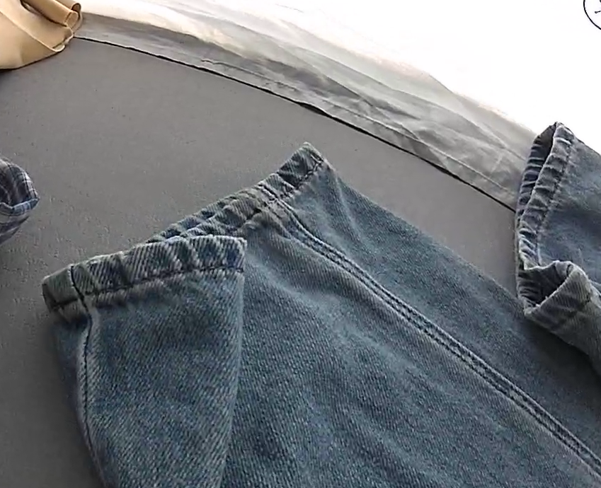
range to the spot at pixel <337, 273>: 24.6 centimetres
depth to the spot at pixel <455, 150>: 35.3 centimetres
estimated depth of the spot at pixel <558, 426>: 21.1 centimetres
the spot at pixel <137, 455> distance to camera: 14.0 centimetres
